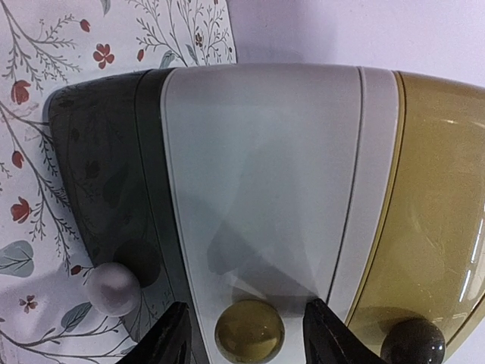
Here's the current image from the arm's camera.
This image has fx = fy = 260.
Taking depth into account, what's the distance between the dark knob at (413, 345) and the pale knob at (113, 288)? I get 13.3 cm.
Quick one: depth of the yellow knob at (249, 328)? Roughly 8.3 cm.
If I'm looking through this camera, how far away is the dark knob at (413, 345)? The depth is 7.0 cm.
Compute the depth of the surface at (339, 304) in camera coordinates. Close to 8.4 cm.
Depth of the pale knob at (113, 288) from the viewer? 10.6 cm.
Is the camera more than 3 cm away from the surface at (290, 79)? yes
